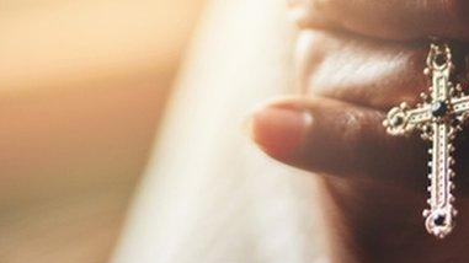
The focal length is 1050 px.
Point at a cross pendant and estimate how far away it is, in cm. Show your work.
Location: (440, 130)
Edge pixels: (437, 236), (444, 44)
Apparent span = √((444 − 437)² + (236 − 44)²) = 192 px
Actual span ≈ 3.4 cm
Distance = focal length × actual span / apparent span = 1050 × 3.4 / 192 = 18.6 cm
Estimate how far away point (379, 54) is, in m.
0.194
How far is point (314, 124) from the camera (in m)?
0.195
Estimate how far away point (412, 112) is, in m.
0.187
